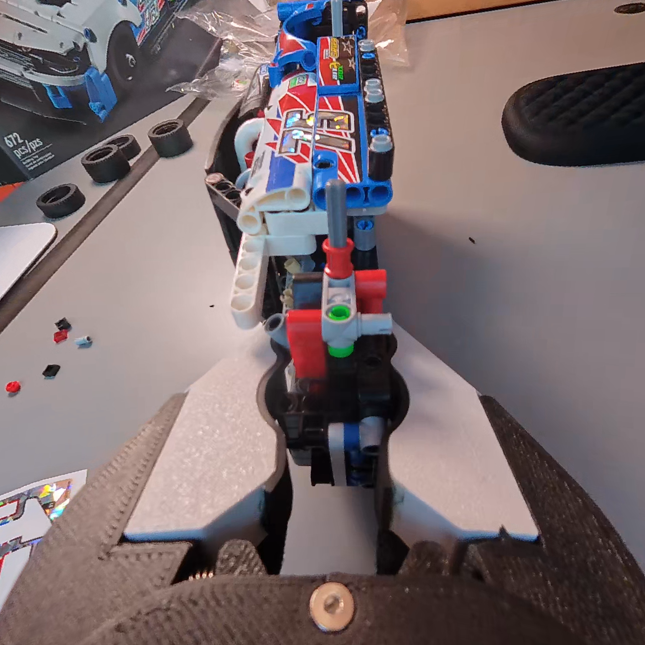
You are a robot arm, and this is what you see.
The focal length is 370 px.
### Compute the depth of the partly built lego car at x=324, y=140 in camera coordinates. I need it in cm. Just the number.
12.6

### how far apart the partly built lego car at x=324, y=140 and pixel x=536, y=317
I need it in cm. Just the number.
15.5

### Give me the range from the camera to the grey table at x=561, y=296. I need it in cm. Just the number.
21.1

### How far does pixel x=53, y=131 lie from the point of view of this shot? I need it in cm. Just the number.
47.9

### Measure the grey table at x=561, y=296 to pixel x=494, y=168, straight line. I need it in cm. Just the number.
14.6

### Pixel x=494, y=168 nearer to the lens than pixel x=96, y=138?
Yes.

### In terms of distance from the camera, does pixel x=48, y=101 exceed pixel x=536, y=317?
Yes.

### What's the depth of pixel x=520, y=205 in this frame? I need it in cm. Just the number.
27.1

